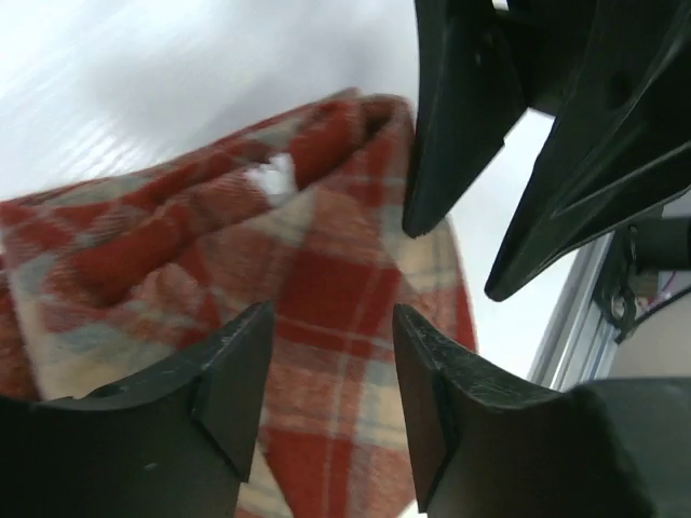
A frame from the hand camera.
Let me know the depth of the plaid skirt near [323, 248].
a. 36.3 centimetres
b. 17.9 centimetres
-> b
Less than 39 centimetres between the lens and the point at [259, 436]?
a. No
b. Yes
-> b
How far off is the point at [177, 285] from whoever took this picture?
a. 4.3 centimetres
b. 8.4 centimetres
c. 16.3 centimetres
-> c
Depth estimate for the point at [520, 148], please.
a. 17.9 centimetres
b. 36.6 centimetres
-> b
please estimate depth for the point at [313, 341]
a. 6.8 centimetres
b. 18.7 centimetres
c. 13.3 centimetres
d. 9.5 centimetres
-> b
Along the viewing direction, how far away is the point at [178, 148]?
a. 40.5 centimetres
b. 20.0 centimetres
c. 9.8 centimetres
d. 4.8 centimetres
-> b
